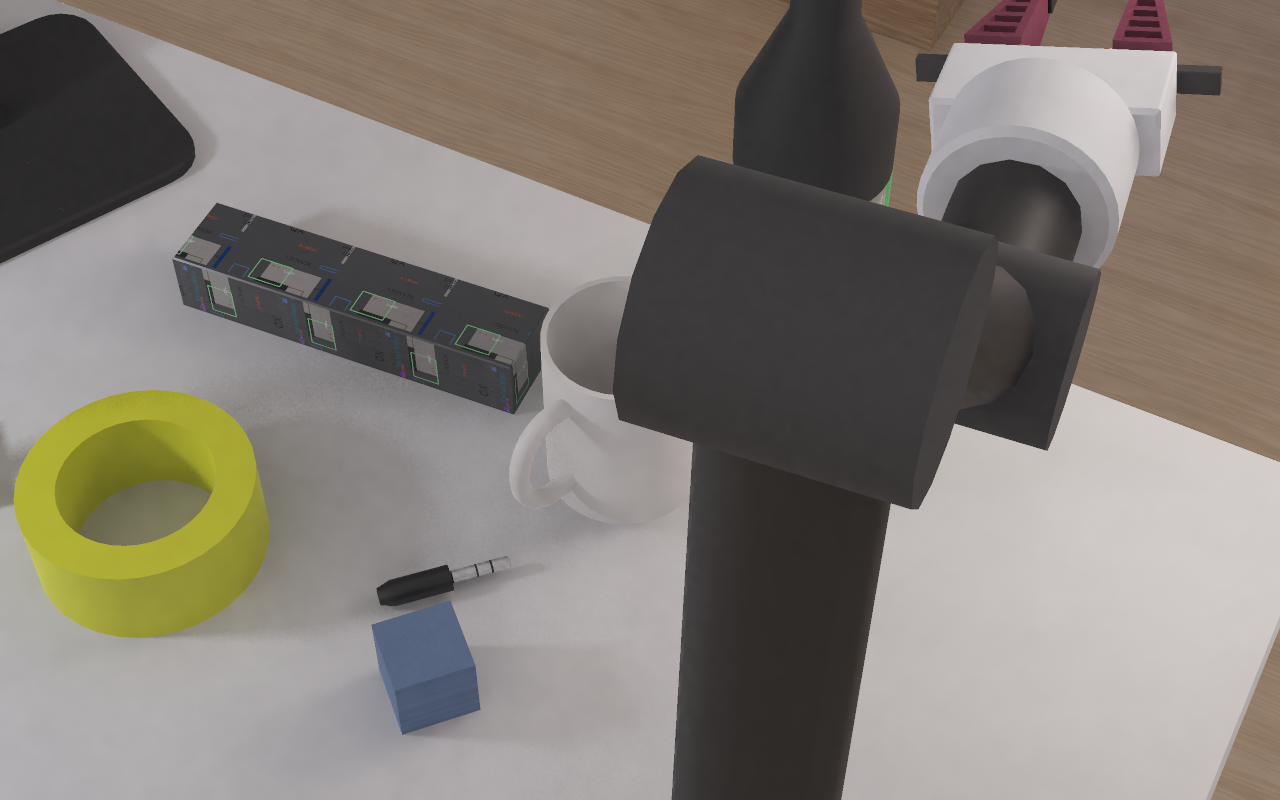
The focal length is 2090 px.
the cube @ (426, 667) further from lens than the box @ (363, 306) No.
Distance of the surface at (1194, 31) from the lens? ~2.600 m.
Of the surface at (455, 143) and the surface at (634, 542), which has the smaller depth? The surface at (634, 542).
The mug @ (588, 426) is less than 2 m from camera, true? Yes.
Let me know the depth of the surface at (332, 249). ~1.108 m.
